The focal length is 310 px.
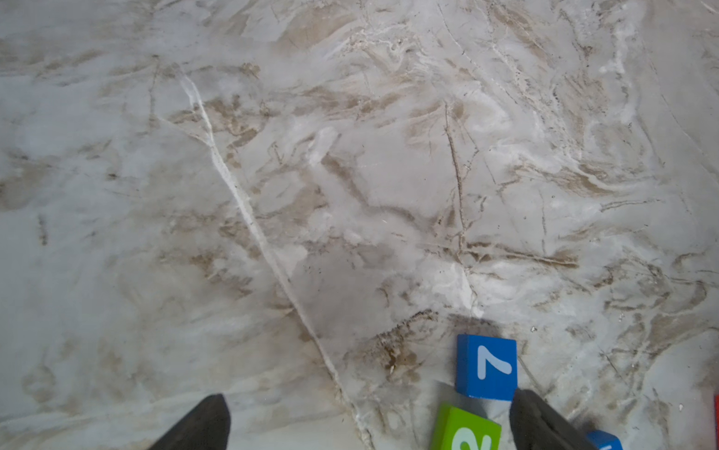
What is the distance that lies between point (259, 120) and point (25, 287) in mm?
149

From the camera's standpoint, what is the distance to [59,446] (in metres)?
0.15

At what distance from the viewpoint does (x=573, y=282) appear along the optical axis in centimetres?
20.1

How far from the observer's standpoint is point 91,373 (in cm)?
16.1

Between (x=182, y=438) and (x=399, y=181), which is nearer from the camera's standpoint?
(x=182, y=438)

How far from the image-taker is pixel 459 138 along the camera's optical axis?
22.5 cm

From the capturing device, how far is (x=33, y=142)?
0.19 meters

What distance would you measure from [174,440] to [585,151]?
0.943 ft

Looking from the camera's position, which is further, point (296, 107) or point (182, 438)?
point (296, 107)

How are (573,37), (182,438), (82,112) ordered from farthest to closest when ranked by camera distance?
1. (573,37)
2. (82,112)
3. (182,438)

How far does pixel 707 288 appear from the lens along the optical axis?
0.21m

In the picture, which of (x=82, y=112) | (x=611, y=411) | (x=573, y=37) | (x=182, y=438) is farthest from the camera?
(x=573, y=37)

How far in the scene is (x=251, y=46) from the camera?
0.23 m

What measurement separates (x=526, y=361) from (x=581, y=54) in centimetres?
24.3

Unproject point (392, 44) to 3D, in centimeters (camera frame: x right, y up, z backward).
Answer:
(2.5, 12.9, -24.3)

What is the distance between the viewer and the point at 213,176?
0.20 meters

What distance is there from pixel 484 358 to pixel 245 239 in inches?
5.93

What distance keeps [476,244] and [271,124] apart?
0.15 m

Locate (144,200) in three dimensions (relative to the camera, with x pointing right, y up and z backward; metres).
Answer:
(-0.125, 0.013, -0.189)

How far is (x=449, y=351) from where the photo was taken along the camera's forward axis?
18.1cm

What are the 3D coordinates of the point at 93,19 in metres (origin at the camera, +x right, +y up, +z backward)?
(-0.176, 0.128, -0.221)

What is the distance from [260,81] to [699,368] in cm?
34.3

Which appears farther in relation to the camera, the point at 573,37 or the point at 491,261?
the point at 573,37
